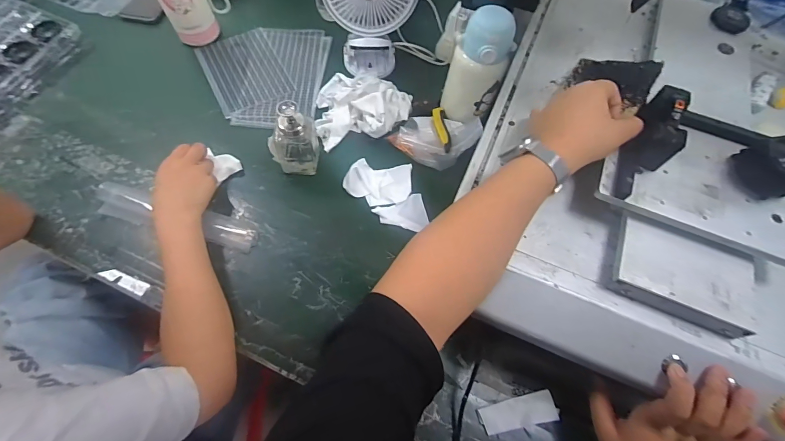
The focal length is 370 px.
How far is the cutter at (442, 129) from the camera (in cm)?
59.7
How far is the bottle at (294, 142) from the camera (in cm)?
52.7
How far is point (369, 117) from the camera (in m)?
0.580
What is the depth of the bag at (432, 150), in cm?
59.2
